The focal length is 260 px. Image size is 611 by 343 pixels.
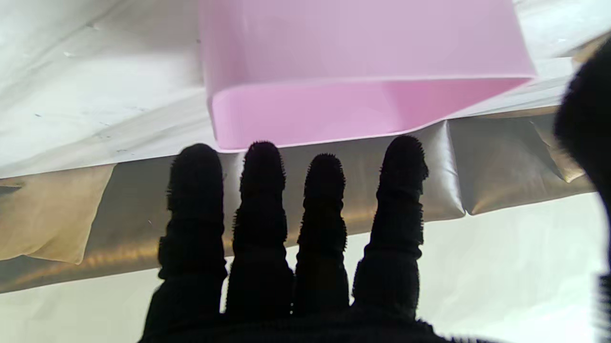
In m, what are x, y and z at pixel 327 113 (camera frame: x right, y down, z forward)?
(0.018, -0.046, 0.201)

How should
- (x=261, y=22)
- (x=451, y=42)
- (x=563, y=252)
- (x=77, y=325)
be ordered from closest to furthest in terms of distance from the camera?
(x=261, y=22), (x=451, y=42), (x=77, y=325), (x=563, y=252)

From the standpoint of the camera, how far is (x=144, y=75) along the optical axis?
17.6 centimetres

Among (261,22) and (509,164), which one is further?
(509,164)

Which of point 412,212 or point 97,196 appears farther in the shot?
point 97,196

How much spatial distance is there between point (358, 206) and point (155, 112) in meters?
0.339

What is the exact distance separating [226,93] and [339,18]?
4.9cm

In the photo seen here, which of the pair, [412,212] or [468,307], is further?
[468,307]

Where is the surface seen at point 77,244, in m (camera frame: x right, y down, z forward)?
(-0.339, 0.108, 0.385)

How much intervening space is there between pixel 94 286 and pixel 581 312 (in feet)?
2.866

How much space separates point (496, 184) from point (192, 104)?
0.564m

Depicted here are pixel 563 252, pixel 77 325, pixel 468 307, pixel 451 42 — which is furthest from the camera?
pixel 563 252

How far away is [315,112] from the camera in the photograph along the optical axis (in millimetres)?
197

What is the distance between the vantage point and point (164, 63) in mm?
165

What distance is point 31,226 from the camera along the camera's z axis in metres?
0.380

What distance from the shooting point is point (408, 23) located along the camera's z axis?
0.105 meters

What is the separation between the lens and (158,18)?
0.128 m

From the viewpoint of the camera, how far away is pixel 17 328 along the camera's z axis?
352 millimetres

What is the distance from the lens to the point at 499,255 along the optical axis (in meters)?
0.492

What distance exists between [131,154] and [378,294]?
1.307 ft

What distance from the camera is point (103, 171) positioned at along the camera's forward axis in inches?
16.15

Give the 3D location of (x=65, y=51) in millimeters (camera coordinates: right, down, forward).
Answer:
(-130, -66, 139)

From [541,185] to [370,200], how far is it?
1.254ft
